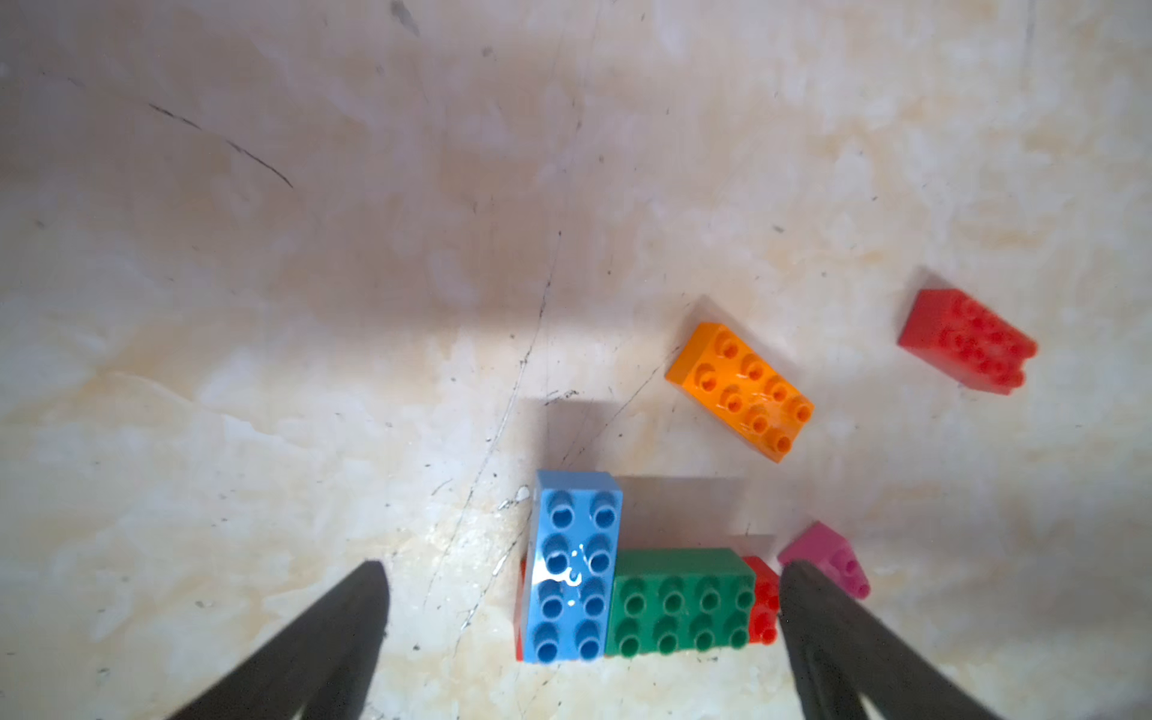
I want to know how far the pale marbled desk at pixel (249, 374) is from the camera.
15.3 cm

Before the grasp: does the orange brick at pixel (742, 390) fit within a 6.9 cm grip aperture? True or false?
true

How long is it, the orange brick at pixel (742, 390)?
6.6 cm

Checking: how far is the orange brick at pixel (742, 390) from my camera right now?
18.0 cm

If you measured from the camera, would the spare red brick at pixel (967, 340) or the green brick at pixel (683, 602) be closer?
the green brick

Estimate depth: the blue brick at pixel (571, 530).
15.0 cm

